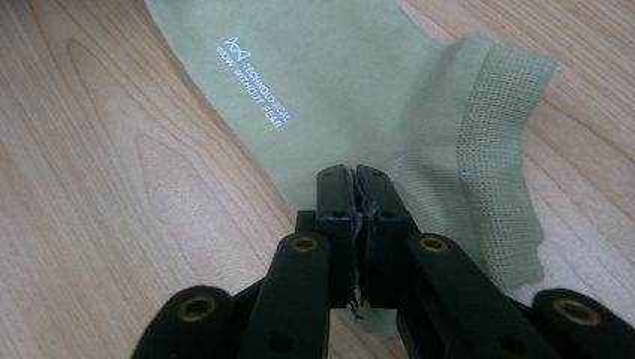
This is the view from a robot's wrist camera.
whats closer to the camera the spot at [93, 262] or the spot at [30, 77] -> The spot at [93, 262].
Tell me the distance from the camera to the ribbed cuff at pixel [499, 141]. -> About 9.0 cm.
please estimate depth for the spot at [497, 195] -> About 8.6 cm.
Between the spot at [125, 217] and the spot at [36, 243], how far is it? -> About 3.5 cm.
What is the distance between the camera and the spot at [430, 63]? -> About 10.0 cm.
